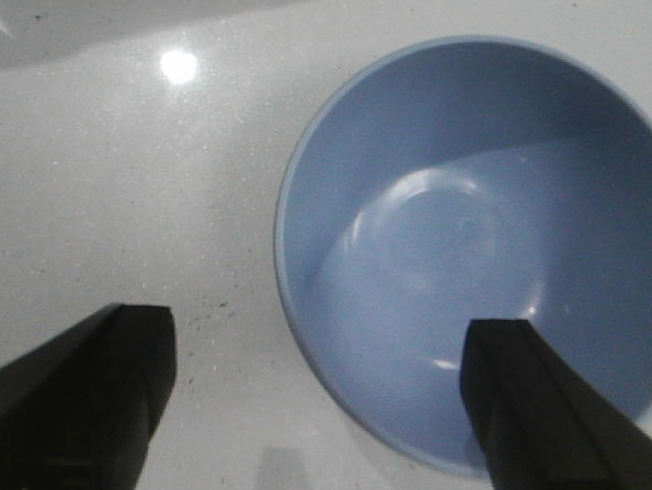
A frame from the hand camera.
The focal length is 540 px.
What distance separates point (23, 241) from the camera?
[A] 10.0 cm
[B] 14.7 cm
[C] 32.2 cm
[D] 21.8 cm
[D] 21.8 cm

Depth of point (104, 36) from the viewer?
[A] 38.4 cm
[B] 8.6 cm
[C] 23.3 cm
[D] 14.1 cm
[C] 23.3 cm

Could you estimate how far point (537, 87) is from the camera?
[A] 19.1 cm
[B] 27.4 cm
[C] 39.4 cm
[A] 19.1 cm

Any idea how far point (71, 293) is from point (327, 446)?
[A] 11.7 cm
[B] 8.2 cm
[A] 11.7 cm

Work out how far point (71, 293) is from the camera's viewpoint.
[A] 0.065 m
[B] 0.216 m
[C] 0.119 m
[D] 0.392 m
[B] 0.216 m

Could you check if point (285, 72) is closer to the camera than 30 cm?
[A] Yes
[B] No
[A] Yes

